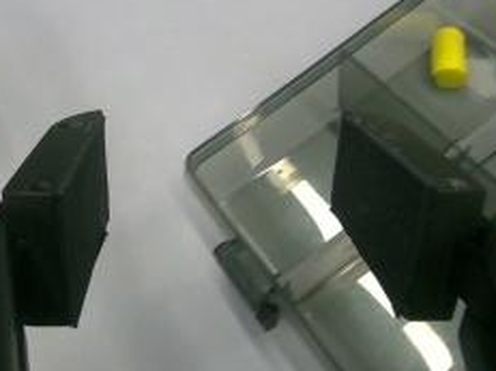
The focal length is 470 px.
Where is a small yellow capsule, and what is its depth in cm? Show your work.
Location: (449, 46)
Edges: (449, 26), (449, 88)
Size in the image = 88 - 26 = 62 px
Physical size: about 2.4 cm
Distance = focal length * physical size / size in the image = 470 * 2.4 / 62 = 18.2 cm
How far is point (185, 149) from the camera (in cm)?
20.0
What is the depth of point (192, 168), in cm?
15.0
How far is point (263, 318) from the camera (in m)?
0.146
